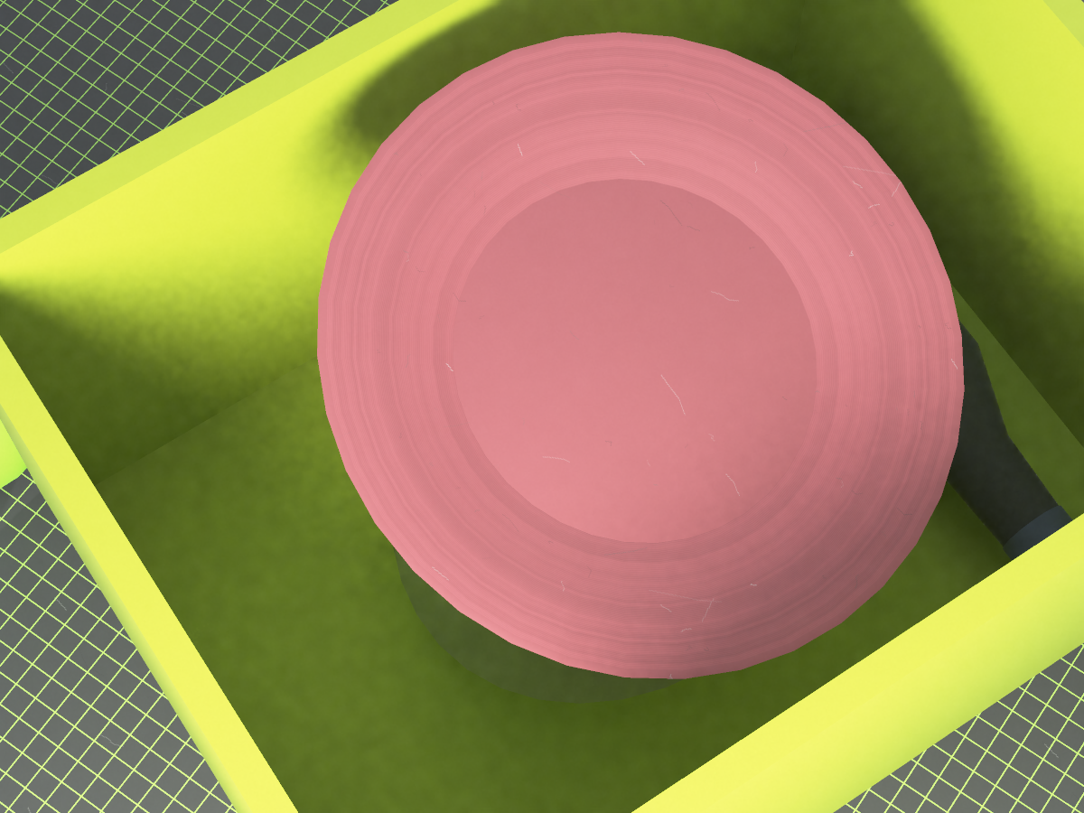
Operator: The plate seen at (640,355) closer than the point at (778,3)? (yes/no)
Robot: Yes.
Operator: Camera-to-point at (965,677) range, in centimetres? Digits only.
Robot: 80.8
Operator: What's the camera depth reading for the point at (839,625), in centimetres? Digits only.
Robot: 94.5
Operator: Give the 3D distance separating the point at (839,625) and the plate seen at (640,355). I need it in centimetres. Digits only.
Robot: 20.0
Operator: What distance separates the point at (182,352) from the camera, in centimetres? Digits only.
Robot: 90.9
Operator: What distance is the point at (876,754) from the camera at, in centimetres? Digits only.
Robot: 84.1
